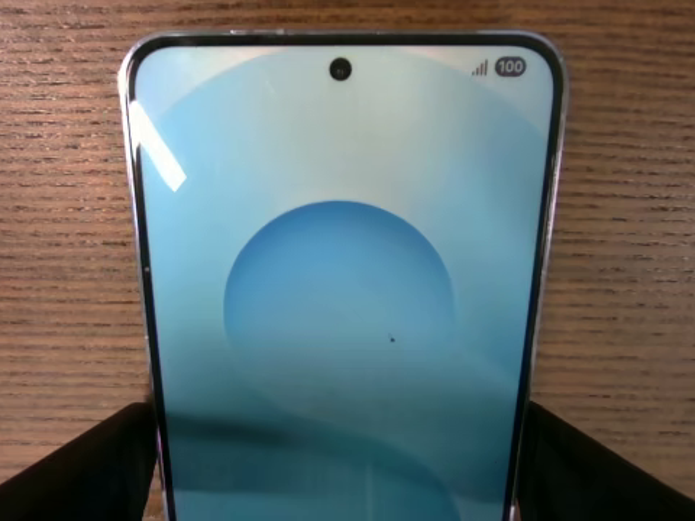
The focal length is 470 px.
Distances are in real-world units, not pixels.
distance point column 193, row 207 to point column 597, row 64:
3 inches
point column 60, row 245 camera distance:
4 inches
depth of point column 122, row 275:
4 inches
measured depth of point column 597, row 64:
3 inches
estimated depth of point column 193, row 207:
3 inches
